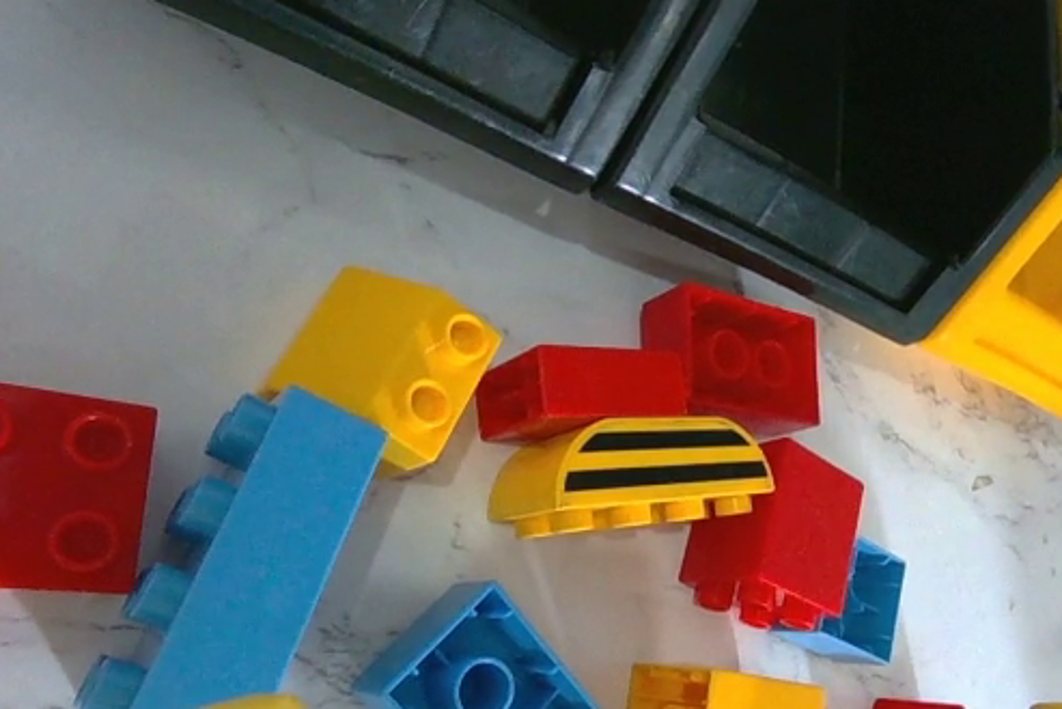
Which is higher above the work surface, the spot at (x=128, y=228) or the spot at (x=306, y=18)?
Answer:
the spot at (x=306, y=18)
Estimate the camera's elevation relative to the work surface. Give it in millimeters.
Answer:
181 mm
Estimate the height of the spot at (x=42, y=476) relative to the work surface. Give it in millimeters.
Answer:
21 mm
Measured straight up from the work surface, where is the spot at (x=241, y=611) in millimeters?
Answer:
31 mm
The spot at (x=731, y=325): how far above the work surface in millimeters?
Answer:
20 mm
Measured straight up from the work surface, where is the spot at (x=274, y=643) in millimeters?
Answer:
31 mm
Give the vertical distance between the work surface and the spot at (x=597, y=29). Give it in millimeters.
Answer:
44 mm
